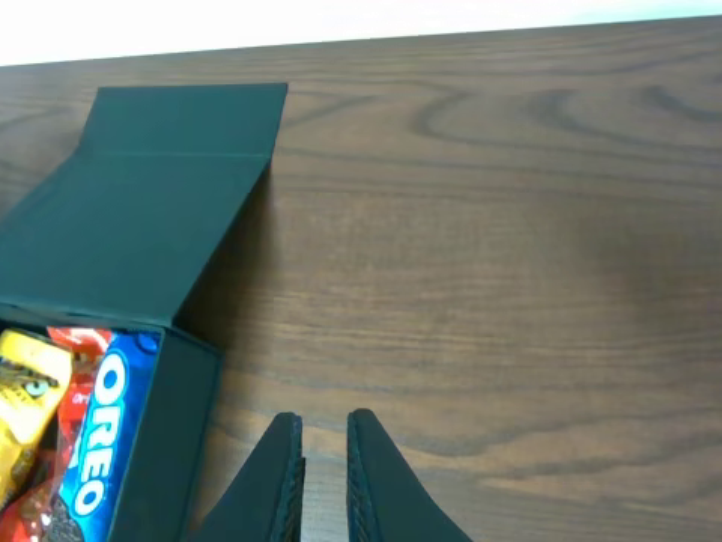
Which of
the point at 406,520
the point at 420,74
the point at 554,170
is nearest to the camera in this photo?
the point at 406,520

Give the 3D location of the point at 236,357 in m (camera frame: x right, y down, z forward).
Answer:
(-0.090, 0.062, 0.346)

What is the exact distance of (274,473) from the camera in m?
0.070

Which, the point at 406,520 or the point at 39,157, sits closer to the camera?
the point at 406,520

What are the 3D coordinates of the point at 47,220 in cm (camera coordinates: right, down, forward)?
(-24.1, -3.9, 35.3)

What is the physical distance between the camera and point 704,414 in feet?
0.968

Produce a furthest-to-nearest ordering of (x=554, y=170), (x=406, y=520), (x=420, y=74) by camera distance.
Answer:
(x=420, y=74) > (x=554, y=170) > (x=406, y=520)

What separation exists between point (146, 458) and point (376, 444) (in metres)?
0.233

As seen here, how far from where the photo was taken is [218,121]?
0.423m

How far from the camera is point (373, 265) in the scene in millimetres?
356

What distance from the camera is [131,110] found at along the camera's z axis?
44.4 centimetres

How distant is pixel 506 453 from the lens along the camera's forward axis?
0.301m

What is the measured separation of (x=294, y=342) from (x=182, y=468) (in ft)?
0.357

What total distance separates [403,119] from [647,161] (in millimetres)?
175

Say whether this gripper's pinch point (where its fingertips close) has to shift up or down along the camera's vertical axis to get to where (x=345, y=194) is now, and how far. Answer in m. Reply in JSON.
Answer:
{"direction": "up", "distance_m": 0.093}

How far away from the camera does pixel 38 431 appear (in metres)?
0.301

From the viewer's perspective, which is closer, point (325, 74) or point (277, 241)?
point (277, 241)

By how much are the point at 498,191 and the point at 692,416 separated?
0.180 m

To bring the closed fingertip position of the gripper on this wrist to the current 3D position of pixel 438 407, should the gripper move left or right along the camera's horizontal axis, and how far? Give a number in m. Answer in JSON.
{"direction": "right", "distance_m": 0.057}

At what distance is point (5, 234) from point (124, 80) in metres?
0.205

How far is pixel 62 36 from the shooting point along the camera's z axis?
472mm

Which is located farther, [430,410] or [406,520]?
[430,410]

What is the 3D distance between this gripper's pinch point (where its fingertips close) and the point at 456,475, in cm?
23.4

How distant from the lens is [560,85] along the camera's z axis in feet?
1.269

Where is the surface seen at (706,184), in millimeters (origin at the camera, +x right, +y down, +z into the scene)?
(228, -57, 343)

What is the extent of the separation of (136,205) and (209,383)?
148 millimetres

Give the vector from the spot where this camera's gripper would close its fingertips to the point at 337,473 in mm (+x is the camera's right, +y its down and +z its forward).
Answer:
(-6, 94, 215)
